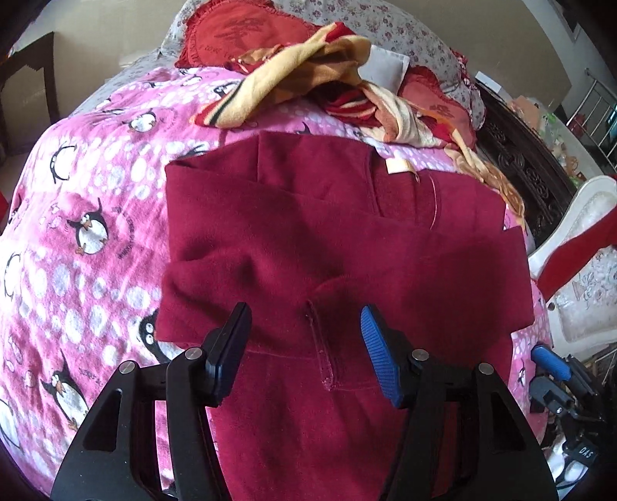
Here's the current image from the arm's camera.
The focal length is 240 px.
I'd like the distance from the camera to the point at (340, 138). [centimeters]
Answer: 21.0 cm
I'd like the distance from the camera to the dark red sweater @ (308, 442). [centimeters]
Answer: 12.4 cm
I'd like the distance from the camera to the point at (137, 231). [centimeters]
Answer: 15.6 cm
I'd like the distance from the camera to the point at (179, 247). [centimeters]
Answer: 14.3 cm
I'd like the distance from the camera to the point at (117, 226). [centimeters]
Answer: 15.1 cm
I'd like the distance from the camera to the point at (365, 217). [centimeters]
Answer: 20.1 cm
